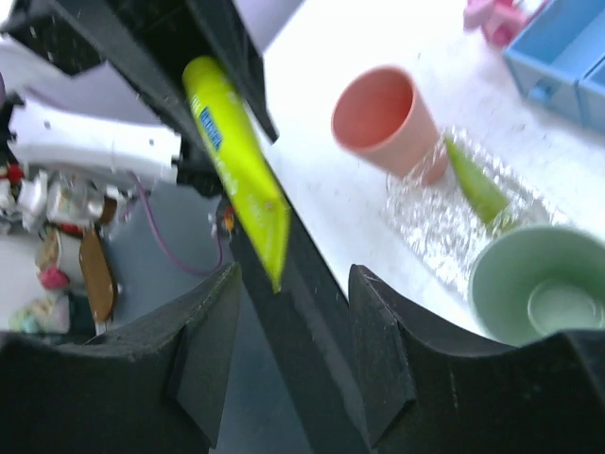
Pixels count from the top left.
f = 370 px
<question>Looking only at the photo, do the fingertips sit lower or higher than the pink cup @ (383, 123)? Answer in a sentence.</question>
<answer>In the photo, the fingertips appear lower than the pink cup @ (383, 123).</answer>
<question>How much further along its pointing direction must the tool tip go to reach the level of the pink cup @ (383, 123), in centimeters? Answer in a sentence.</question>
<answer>The approach-axis offset between the TCP and the pink cup @ (383, 123) is 26.8 centimetres.</answer>
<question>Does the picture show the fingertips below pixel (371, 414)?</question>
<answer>No.</answer>
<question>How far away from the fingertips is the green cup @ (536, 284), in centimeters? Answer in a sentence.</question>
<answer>Right now, the green cup @ (536, 284) is 27.0 centimetres from the gripper tips.</answer>
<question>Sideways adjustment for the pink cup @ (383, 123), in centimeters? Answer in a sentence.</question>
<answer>Compared with the fingertips, the pink cup @ (383, 123) sits off to the side by 9.4 centimetres to the right.</answer>
